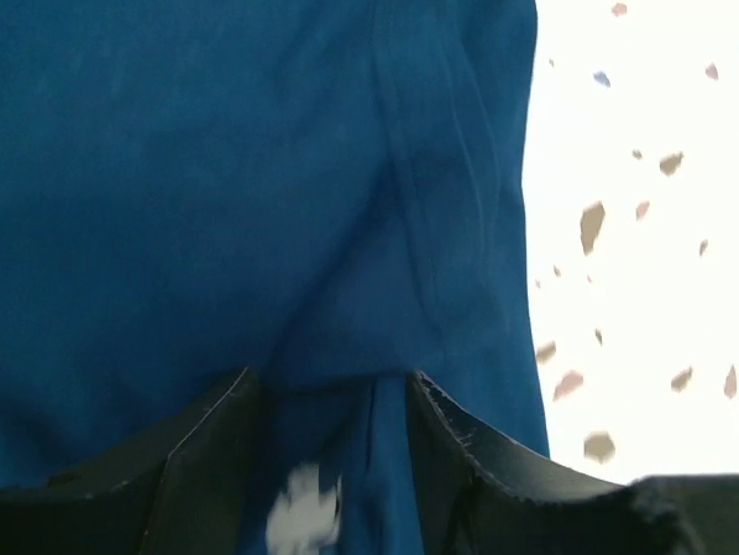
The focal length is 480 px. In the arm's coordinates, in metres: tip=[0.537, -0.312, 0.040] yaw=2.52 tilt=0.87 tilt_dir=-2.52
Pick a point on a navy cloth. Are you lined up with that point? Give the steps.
Navy cloth: pixel (204, 188)
Spot straight below the gripper: (315, 372)
Offset right in the image ~ -0.036 m
Offset up in the image ~ 0.058 m
Image right, in the arm's axes = (cos(yaw), sin(yaw)) = (cos(2.52), sin(2.52)) = (-0.813, 0.582)
Image up, in the arm's axes = (-sin(yaw), cos(yaw)) = (-0.582, -0.813)
Move = offset right * image right + offset up * image up = -0.036 * (-0.813, 0.582) + 0.058 * (-0.582, -0.813) = (-0.004, -0.068) m
Target = tip + move = (0.537, -0.312) + (-0.004, -0.068) = (0.533, -0.380) m
Length of the move = sqrt((-0.004)**2 + (-0.068)**2) = 0.068 m
Lined up (within 0.02 m)? 0.068 >= 0.02, so no
